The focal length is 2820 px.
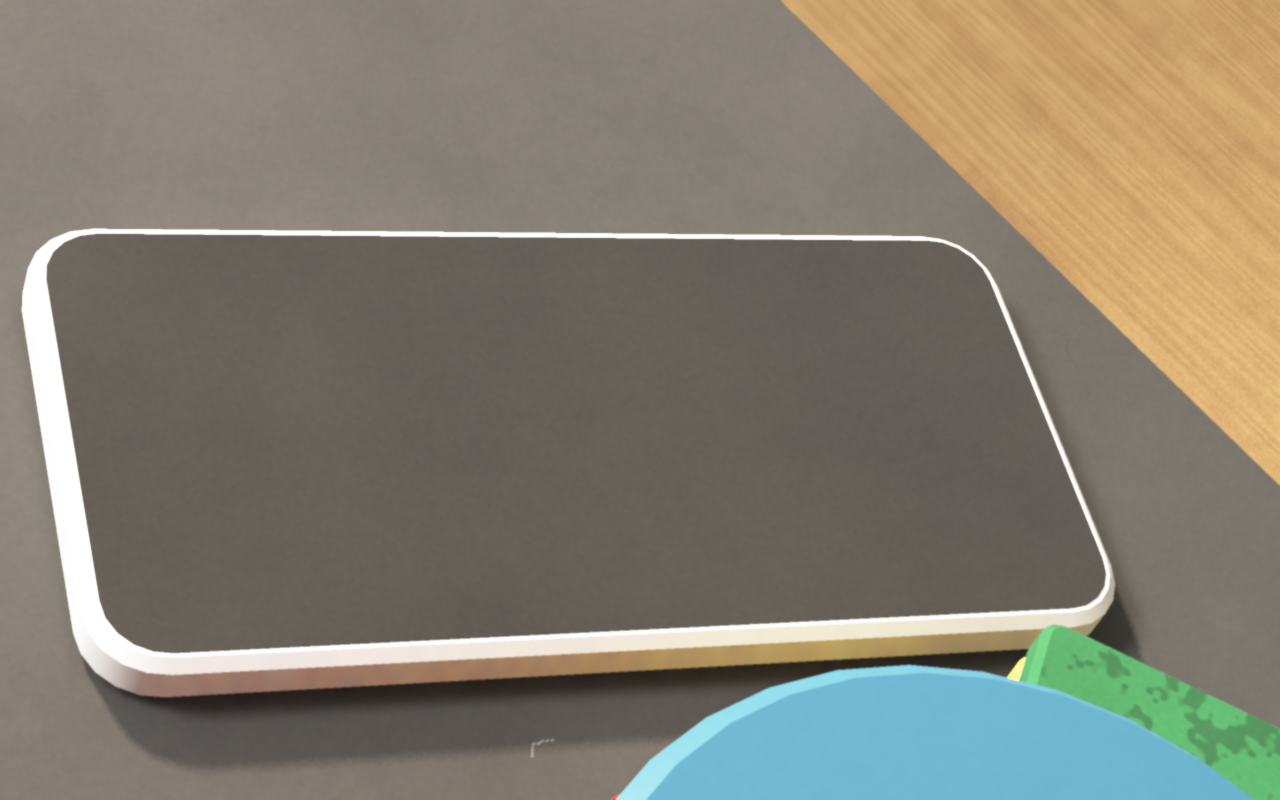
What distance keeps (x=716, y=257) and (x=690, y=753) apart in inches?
7.19

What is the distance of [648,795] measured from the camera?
0.221 metres

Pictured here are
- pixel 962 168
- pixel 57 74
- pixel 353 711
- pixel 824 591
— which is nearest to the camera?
pixel 353 711

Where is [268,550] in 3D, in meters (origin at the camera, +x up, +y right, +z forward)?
(-0.018, -0.046, 0.345)

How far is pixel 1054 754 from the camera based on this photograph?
23.5cm

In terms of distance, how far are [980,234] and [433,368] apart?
0.102 meters

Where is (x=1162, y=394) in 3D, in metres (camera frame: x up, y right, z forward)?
(0.001, 0.078, 0.423)

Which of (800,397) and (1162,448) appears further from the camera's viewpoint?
(1162,448)

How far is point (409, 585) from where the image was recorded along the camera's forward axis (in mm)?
349

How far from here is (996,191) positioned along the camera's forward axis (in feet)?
5.277

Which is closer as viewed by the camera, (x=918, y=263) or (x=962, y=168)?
(x=918, y=263)

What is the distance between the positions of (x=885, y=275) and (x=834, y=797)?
0.190m

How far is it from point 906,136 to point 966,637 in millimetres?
98

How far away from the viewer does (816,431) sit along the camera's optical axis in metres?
0.385

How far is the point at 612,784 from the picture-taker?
1.147 feet

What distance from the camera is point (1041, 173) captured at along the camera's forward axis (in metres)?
1.630

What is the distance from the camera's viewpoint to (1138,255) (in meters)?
1.612

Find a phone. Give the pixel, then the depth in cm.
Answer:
[541, 456], 36.8 cm
